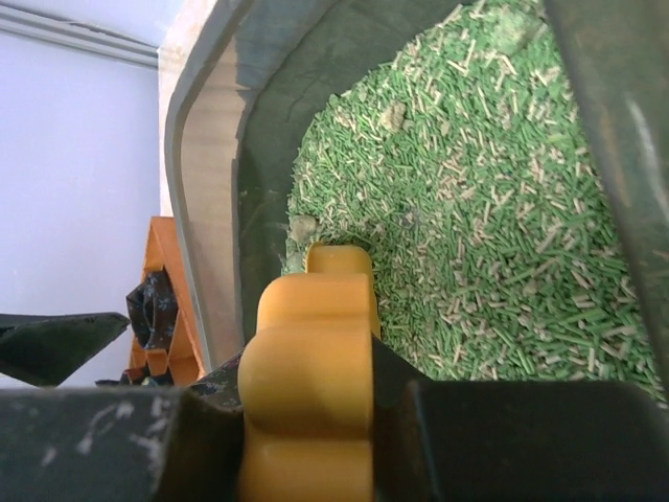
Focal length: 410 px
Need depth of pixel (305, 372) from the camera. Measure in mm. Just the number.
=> 66
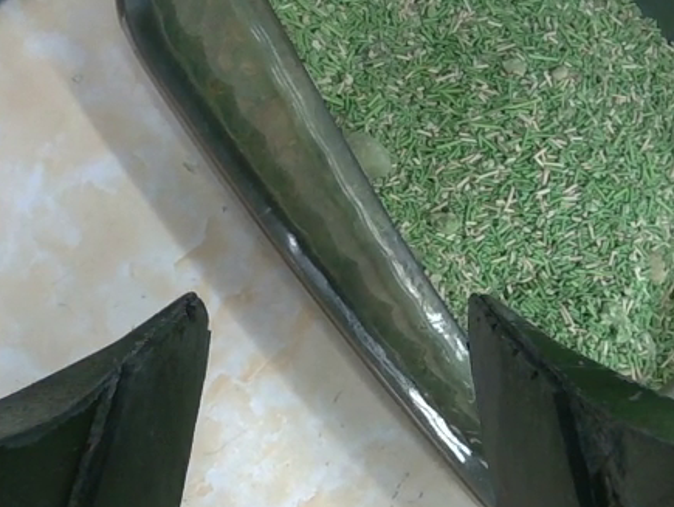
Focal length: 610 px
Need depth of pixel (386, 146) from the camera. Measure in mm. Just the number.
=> 278
